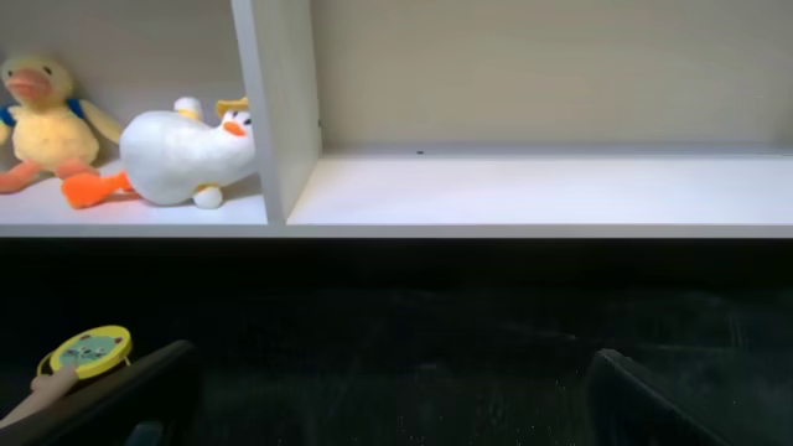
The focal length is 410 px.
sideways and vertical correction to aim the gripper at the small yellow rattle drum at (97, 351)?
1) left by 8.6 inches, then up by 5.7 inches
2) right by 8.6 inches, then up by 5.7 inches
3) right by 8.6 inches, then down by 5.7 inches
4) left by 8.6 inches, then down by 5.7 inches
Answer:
4)
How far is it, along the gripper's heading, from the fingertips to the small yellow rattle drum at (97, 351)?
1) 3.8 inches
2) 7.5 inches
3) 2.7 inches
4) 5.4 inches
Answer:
4)
